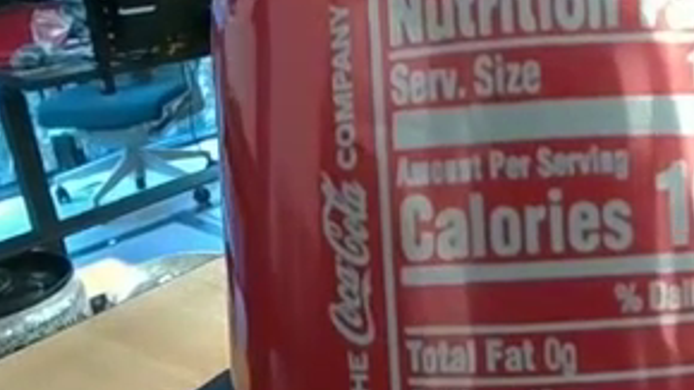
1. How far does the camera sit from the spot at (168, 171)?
134.7 inches.
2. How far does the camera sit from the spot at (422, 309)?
2.3 inches.
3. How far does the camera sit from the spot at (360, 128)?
2.4 inches.
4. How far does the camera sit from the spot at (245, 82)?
2.7 inches.
